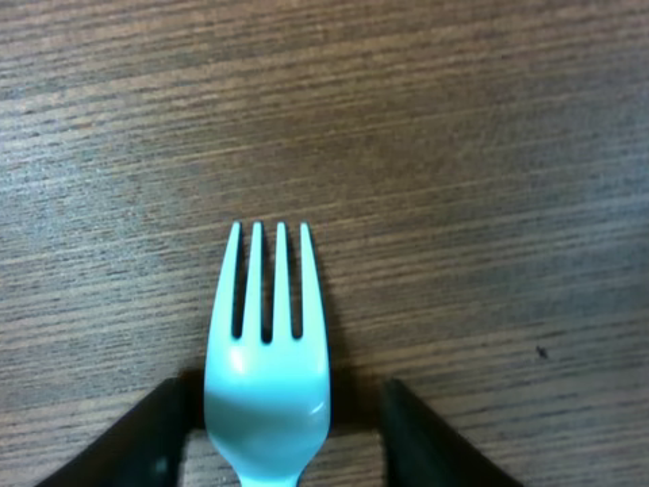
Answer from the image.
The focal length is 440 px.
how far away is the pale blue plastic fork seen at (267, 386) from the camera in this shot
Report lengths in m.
~0.093 m
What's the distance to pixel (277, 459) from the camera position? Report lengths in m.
~0.094 m
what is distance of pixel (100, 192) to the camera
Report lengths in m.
~0.093 m
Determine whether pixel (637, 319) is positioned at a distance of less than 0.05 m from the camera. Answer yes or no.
no
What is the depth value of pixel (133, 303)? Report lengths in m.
~0.096 m
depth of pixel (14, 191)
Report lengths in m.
~0.092 m
